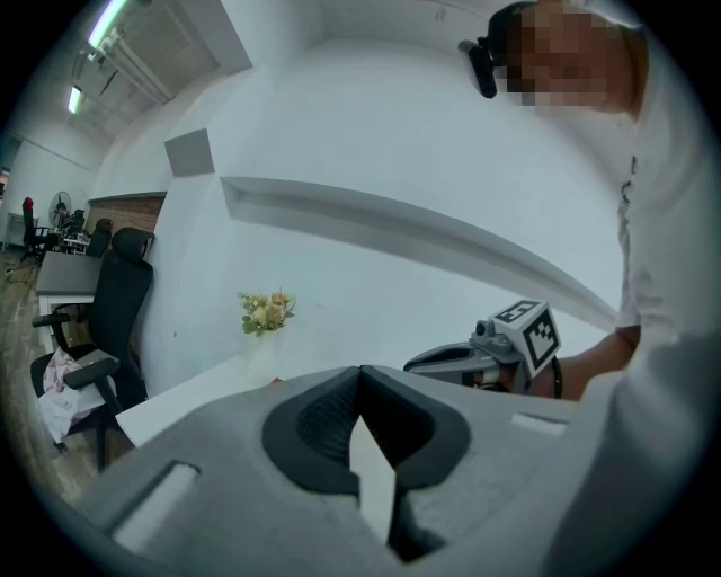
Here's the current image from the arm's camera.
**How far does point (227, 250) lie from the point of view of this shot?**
72.6 centimeters

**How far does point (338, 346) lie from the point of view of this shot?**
70.6 centimeters

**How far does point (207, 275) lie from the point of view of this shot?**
66.8 centimeters

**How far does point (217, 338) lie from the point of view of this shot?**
71.9 centimeters

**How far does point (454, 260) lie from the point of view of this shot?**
70.1 centimeters

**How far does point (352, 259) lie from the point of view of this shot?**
71.1 centimeters

